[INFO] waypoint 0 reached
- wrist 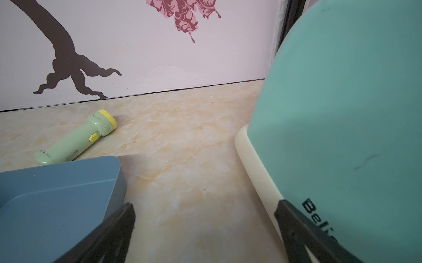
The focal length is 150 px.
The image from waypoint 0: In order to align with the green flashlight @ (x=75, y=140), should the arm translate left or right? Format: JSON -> {"value": "left"}
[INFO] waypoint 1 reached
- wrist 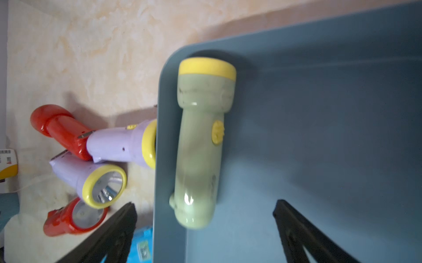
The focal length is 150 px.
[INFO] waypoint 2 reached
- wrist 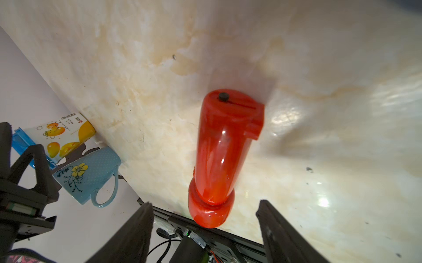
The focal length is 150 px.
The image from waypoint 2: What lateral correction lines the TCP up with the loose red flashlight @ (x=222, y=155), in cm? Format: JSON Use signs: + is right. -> {"right_cm": 0.8}
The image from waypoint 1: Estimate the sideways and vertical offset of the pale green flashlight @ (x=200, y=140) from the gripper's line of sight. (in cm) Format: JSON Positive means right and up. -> {"right_cm": -0.5, "up_cm": 3.1}
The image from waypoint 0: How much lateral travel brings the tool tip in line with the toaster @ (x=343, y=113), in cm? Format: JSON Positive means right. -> {"right_cm": 8.3}
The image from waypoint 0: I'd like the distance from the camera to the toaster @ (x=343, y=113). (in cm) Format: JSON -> {"value_cm": 9.1}
